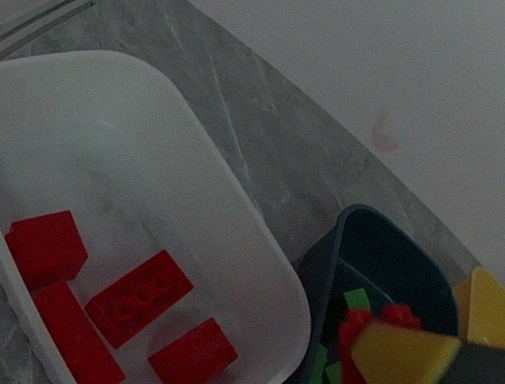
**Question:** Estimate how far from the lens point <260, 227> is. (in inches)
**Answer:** Its depth is about 11.5 inches.

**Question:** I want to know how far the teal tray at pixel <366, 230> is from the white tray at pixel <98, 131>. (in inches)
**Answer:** Straight line: 9.4 inches.

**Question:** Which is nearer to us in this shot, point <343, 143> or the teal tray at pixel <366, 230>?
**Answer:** The teal tray at pixel <366, 230> is nearer the lens.

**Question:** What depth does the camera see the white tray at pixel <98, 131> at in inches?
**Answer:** About 13.2 inches.

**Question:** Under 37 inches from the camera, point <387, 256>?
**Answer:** yes

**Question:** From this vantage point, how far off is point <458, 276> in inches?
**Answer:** Roughly 22.3 inches from the viewpoint.

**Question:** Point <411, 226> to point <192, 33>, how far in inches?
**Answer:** It comes to 13.8 inches.

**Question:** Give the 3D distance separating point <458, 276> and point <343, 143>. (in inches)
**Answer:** My estimate is 9.4 inches.

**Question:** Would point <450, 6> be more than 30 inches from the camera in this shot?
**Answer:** no

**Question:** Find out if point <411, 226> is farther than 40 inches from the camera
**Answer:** no

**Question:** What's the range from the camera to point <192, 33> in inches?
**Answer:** Depth: 19.6 inches.

